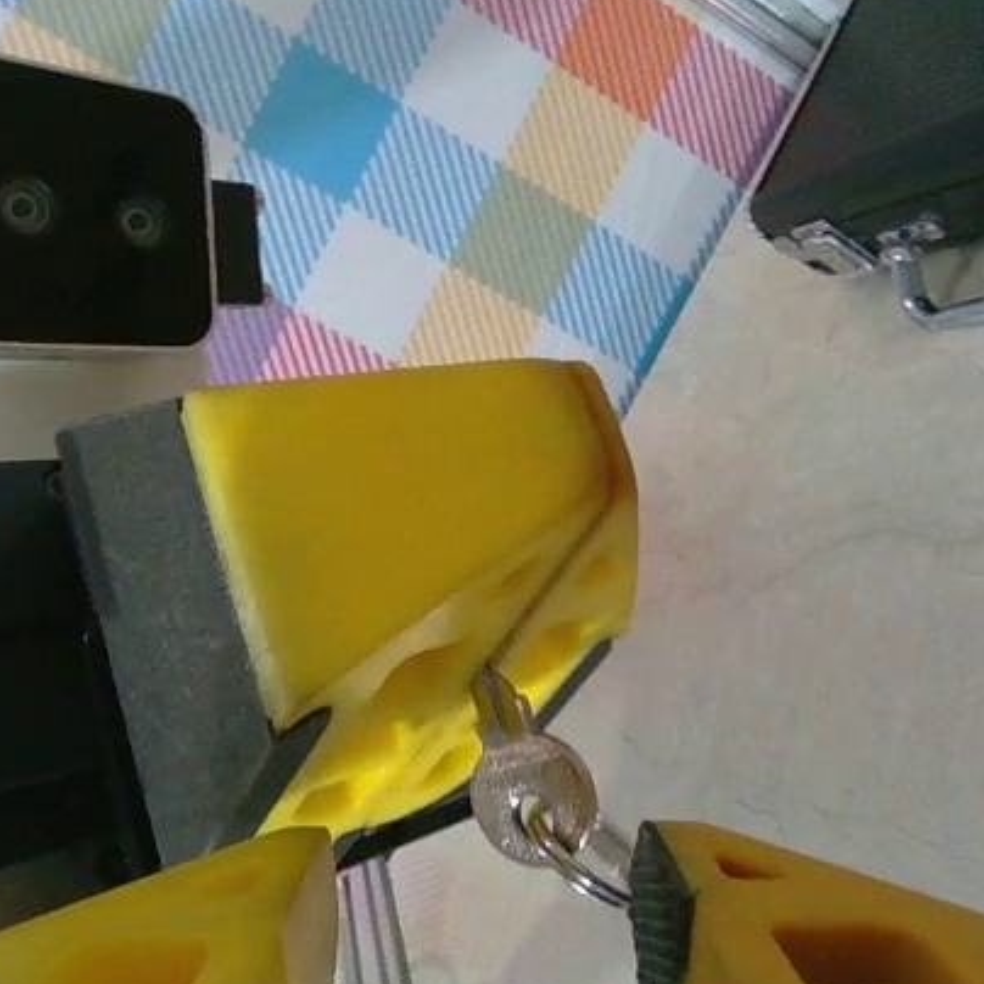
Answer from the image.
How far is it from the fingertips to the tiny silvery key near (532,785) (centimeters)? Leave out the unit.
1.0
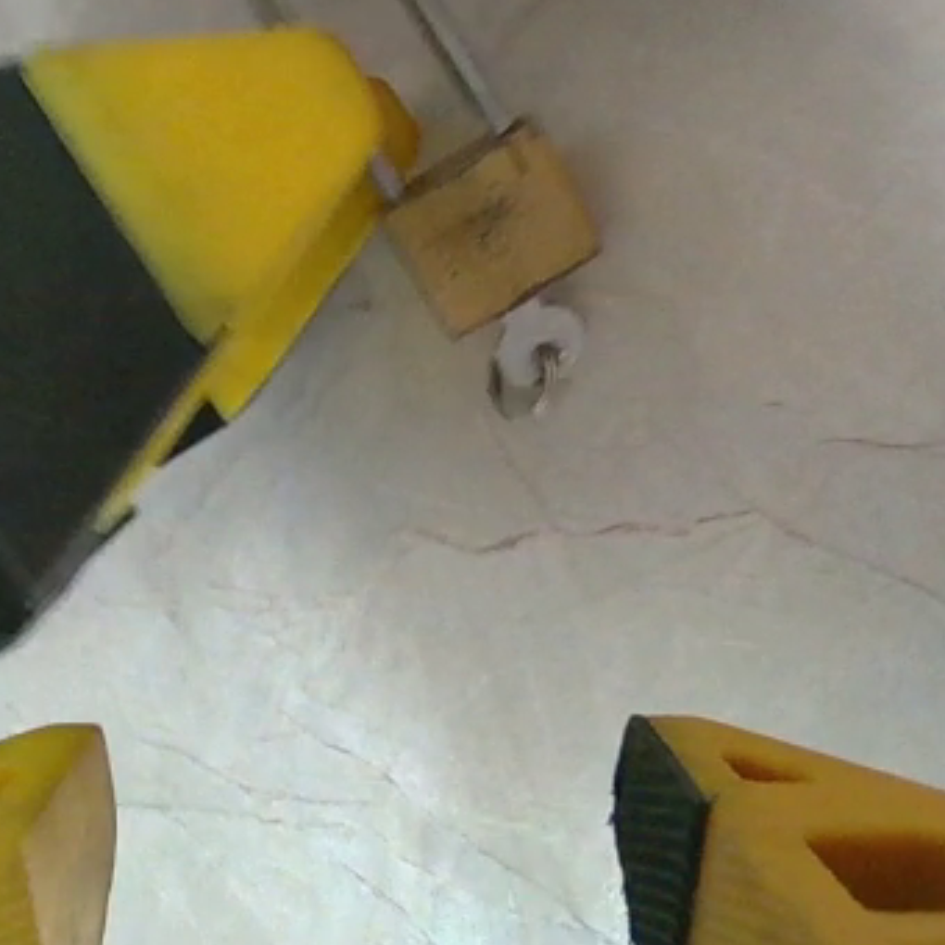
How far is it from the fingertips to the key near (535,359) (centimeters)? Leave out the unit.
11.5
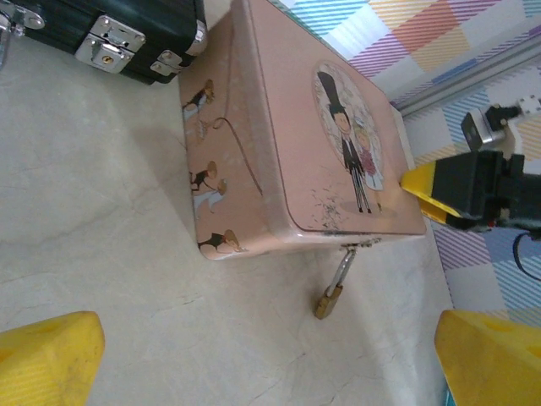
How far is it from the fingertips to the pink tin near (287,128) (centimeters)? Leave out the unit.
14.3
